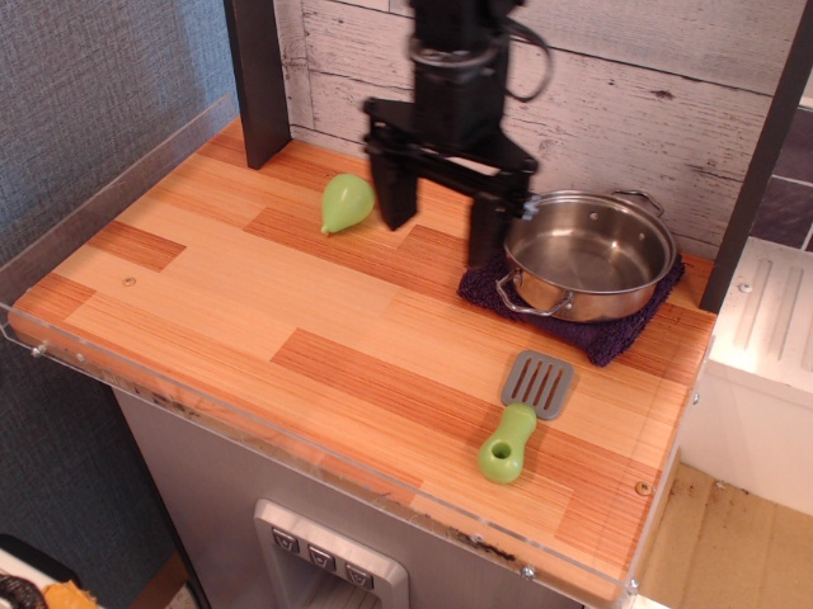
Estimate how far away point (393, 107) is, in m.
0.403
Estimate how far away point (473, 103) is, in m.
0.366
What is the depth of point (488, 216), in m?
0.379
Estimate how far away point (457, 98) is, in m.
0.356
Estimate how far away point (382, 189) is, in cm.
41.6
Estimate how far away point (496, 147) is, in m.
0.373
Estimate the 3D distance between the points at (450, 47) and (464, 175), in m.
0.067
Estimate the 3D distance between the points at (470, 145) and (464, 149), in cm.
0.5
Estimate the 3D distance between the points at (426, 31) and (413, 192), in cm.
11.0
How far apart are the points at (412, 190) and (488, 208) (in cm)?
7.2
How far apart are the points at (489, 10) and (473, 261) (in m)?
0.128
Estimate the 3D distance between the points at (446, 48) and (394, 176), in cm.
8.7
